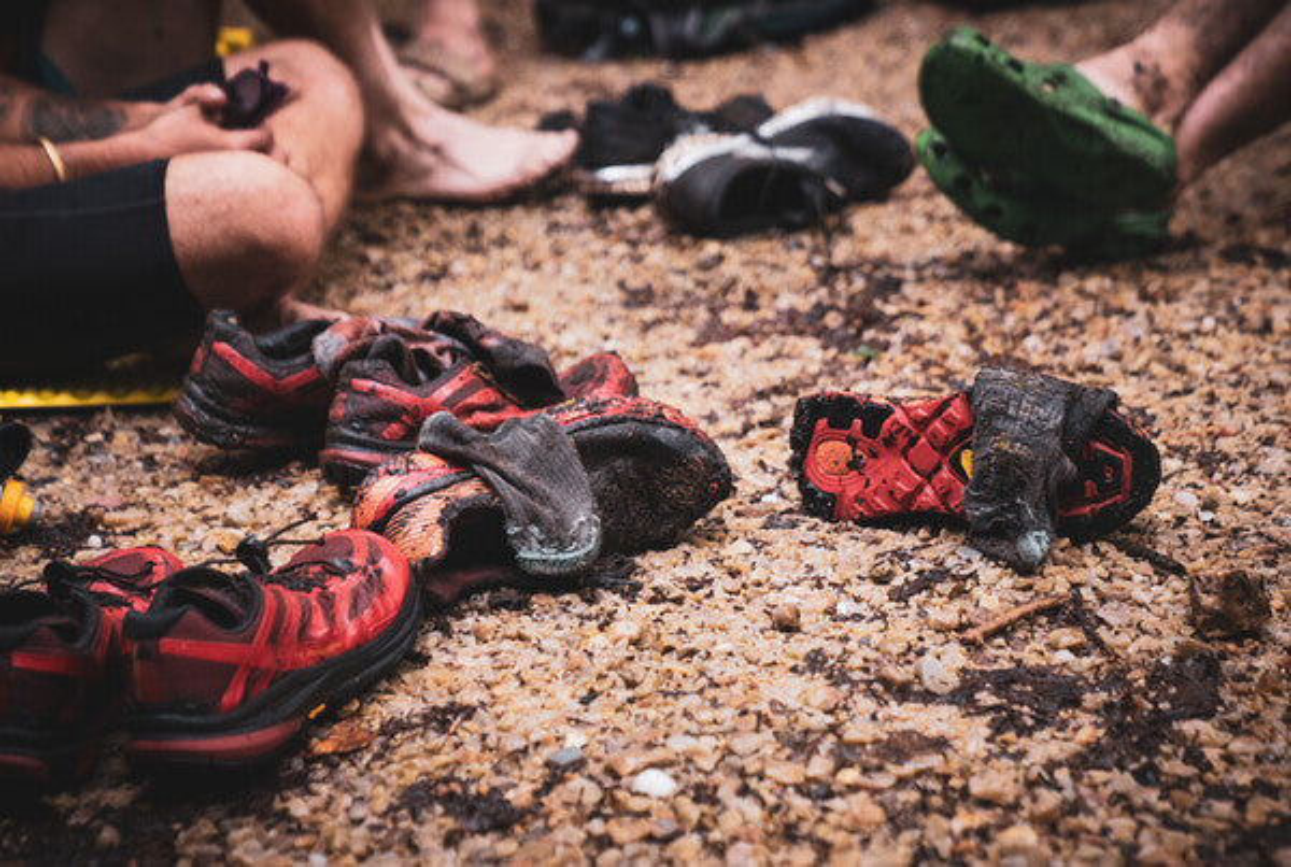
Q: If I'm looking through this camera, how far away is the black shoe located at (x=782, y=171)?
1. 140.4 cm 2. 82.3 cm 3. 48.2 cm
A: 1
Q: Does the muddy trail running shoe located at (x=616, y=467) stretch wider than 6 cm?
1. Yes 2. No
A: 1
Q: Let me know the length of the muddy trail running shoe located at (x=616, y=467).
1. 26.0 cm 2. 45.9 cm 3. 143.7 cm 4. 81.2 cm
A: 1
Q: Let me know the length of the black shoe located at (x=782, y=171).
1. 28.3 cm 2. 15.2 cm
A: 1
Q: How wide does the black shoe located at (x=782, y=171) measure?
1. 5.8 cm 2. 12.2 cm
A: 2
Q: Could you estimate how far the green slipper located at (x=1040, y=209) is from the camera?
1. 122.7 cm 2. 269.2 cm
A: 1
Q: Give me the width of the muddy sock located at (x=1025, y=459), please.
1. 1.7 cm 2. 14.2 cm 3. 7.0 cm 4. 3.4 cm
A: 3
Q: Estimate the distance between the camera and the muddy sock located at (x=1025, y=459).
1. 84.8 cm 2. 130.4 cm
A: 1
